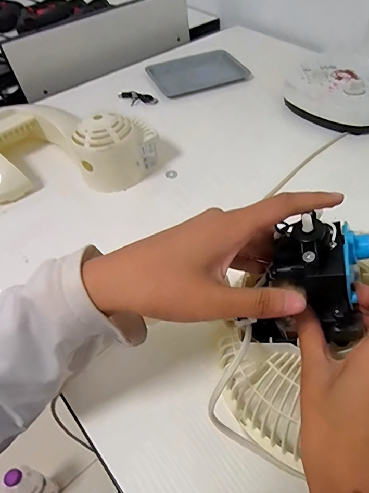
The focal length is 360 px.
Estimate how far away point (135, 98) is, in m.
0.621
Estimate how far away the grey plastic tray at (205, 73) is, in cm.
68.2
